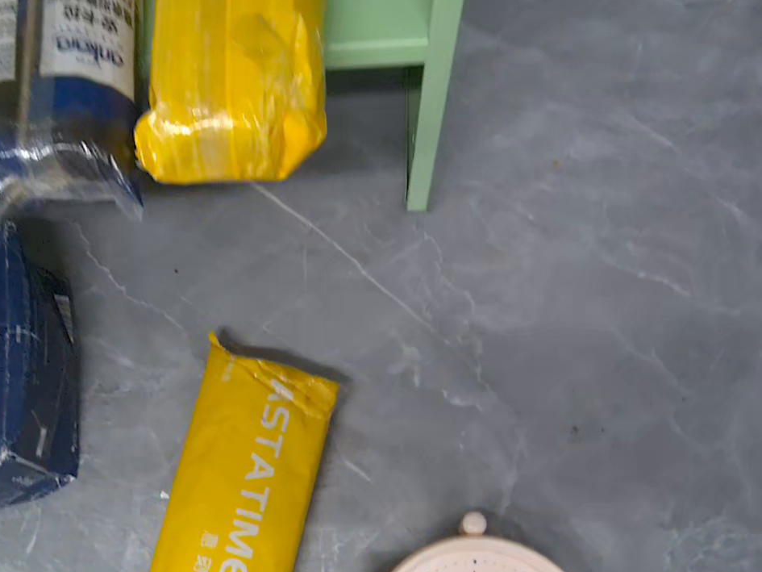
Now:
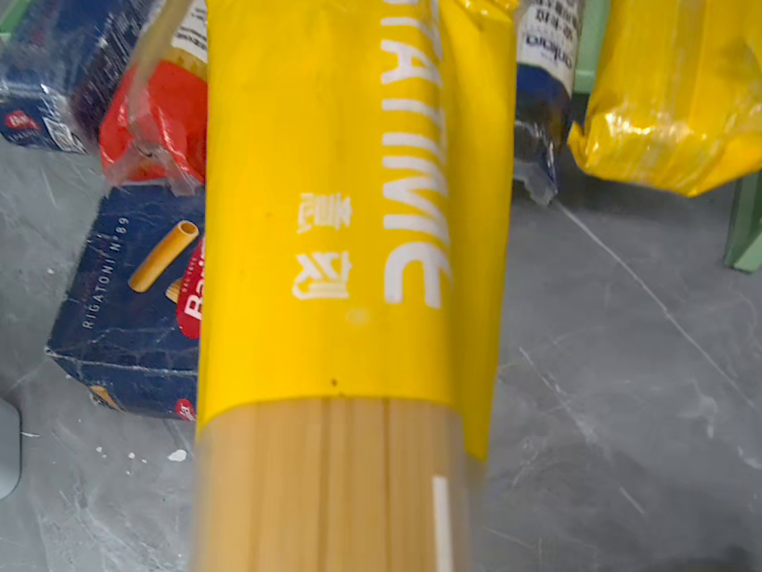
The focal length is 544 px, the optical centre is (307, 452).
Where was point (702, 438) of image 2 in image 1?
[409, 389]
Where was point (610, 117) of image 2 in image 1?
[152, 121]
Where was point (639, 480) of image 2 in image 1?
[360, 448]
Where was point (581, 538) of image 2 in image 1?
[318, 523]
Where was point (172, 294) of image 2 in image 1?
out of view
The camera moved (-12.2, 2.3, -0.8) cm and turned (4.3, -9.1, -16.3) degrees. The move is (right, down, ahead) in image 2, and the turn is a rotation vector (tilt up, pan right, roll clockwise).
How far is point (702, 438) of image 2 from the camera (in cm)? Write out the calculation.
Same point in image 1: (409, 389)
Lens distortion: small
Corrected for the turn = (409, 389) rotated by (-4.3, 9.1, 16.3) degrees = (509, 473)
Parallax in x = 509 − 702 = -193 px
Pixels from centre = 509 − 307 = 202 px
Depth = (focal length × move right − pixels from centre × move ahead) ÷ parallax = (544 × (-12.2) − 202 × (-0.8)) ÷ (-193) = (-6636.8 − (-161.6)) ÷ (-193) = -6475.2 ÷ (-193) = 33.6 cm
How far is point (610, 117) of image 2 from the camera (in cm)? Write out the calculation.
Same point in image 1: (152, 121)
Lens distortion: small, but non-square pixels can throw off triangulation
Depth by eye ≈ 23.1 cm
